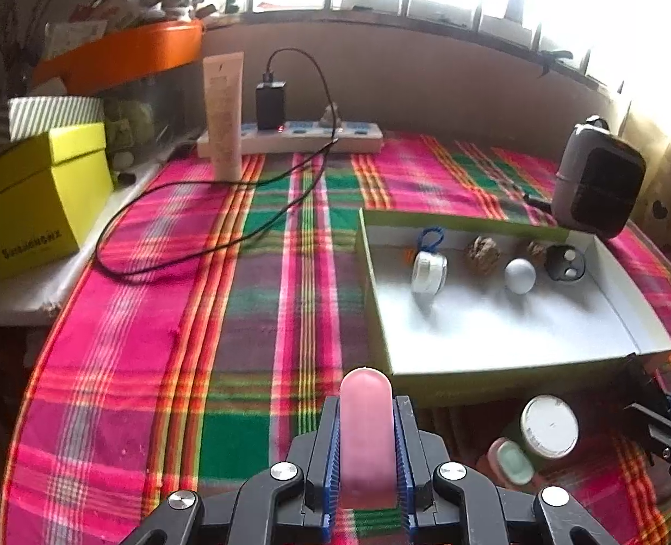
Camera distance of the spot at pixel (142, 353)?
18.4cm

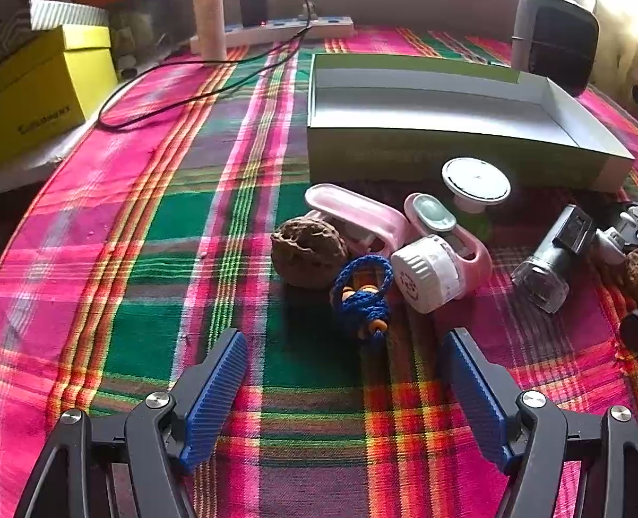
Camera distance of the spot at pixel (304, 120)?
23.2cm

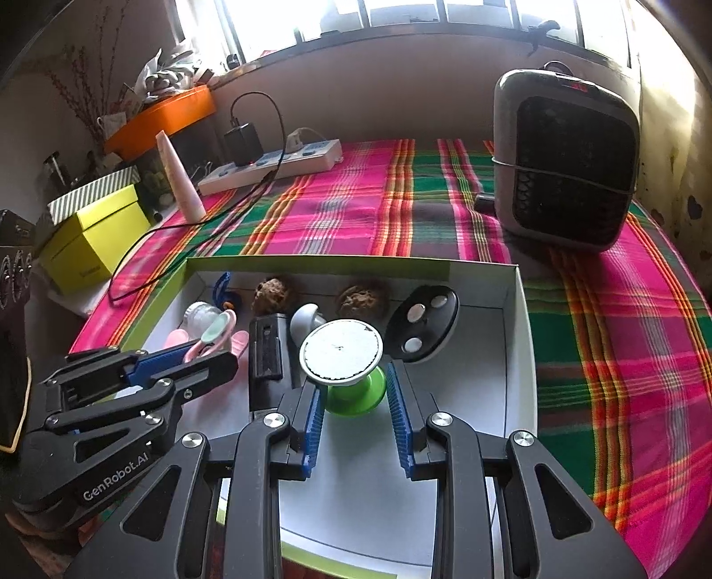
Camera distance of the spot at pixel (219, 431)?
13.1cm

